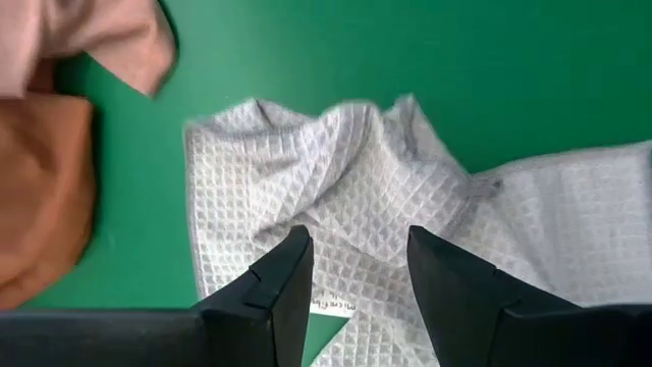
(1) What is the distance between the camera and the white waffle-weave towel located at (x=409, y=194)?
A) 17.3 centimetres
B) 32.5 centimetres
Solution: A) 17.3 centimetres
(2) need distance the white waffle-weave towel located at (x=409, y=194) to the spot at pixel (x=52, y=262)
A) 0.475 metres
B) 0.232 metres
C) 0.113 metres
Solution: B) 0.232 metres
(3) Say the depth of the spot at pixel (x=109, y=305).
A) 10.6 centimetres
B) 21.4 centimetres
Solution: B) 21.4 centimetres
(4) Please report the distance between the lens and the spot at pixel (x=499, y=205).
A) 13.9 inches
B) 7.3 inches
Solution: B) 7.3 inches
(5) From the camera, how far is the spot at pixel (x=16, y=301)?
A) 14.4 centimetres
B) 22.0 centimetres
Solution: B) 22.0 centimetres
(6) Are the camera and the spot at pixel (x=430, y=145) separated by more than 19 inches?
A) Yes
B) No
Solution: B) No
